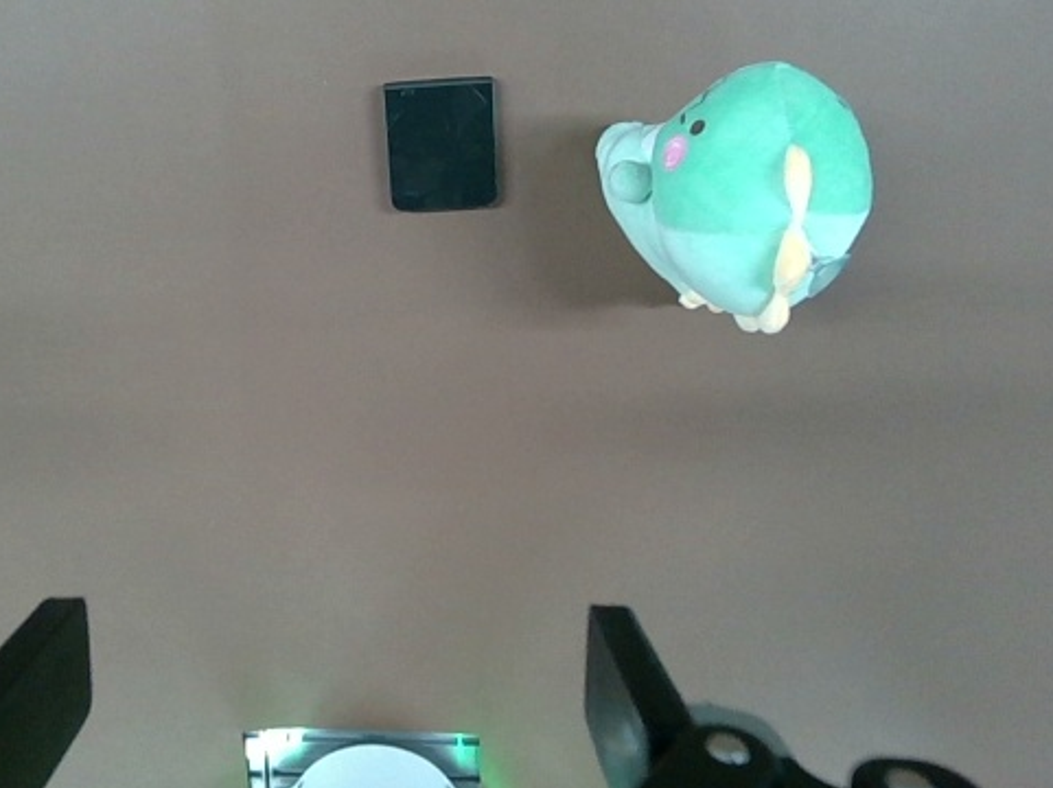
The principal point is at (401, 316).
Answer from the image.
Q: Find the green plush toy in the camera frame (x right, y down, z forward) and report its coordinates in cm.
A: (16.0, -5.6, 39.7)
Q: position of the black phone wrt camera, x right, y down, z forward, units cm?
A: (2.7, -12.8, 55.5)
